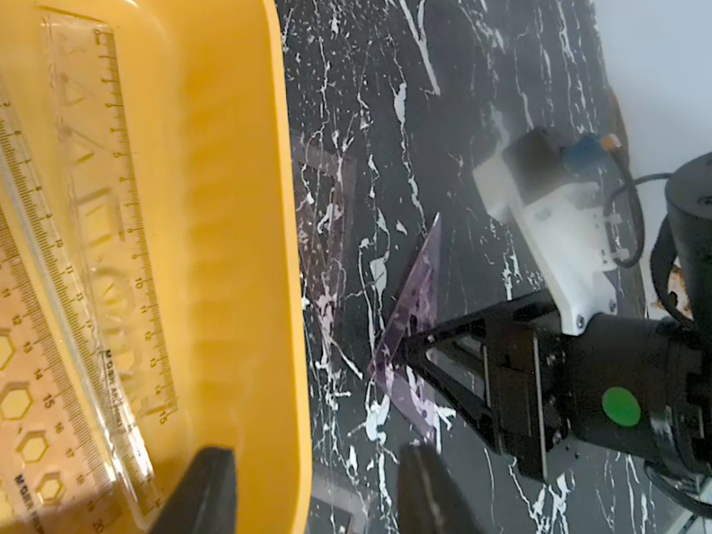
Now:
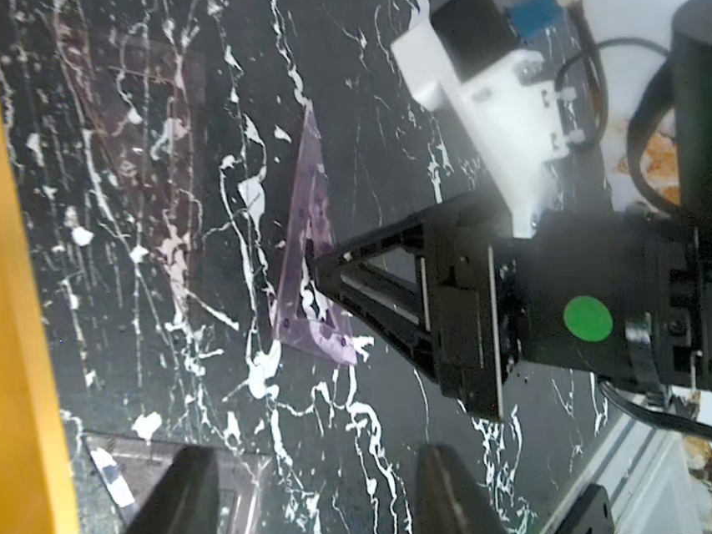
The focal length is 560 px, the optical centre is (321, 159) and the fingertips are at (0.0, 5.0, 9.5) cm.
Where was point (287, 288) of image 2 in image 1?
[395, 354]
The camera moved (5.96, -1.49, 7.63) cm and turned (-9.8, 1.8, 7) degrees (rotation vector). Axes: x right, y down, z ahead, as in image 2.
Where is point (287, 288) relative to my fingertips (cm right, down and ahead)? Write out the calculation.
In image 1: (395, 354)
Lens distortion: small
Without the rotation = (395, 354) rotated by (9.8, -1.8, -7) degrees = (391, 243)
Shift in x = 391 - 287 = 104 px
Pixels from centre = 391 - 321 = 70 px
Depth = (focal length · move right - pixels from centre · move ahead) / shift = (560 · 5.96 - 70 · 7.63) / 104 = (3337.6 - 534.1) / 104 = 2803.5 / 104 = 27.0 cm
Right of the camera ≈ -1.7 cm
Down from the camera ≈ 5.8 cm
Offset = (right, down, depth) - fingertips = (-1.7, 5.8, 27.0) - (0.0, 5.0, 9.5) = (-1.7, 0.8, 17.5) cm
Is that point where the fingertips would close? no
